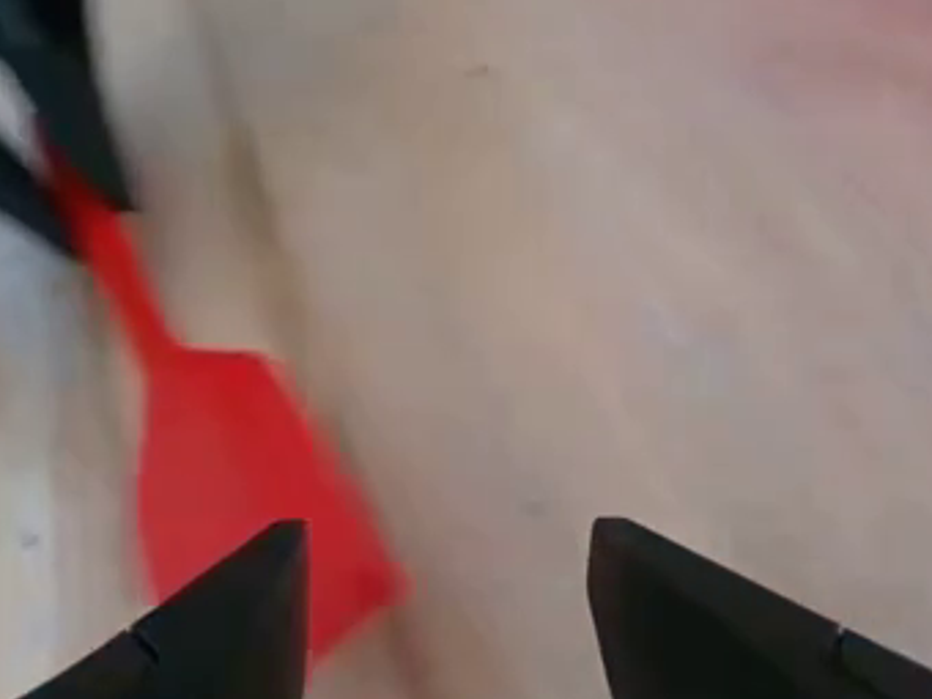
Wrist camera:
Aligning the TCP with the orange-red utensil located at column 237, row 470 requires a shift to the left.
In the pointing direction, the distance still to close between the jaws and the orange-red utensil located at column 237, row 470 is 50 millimetres.
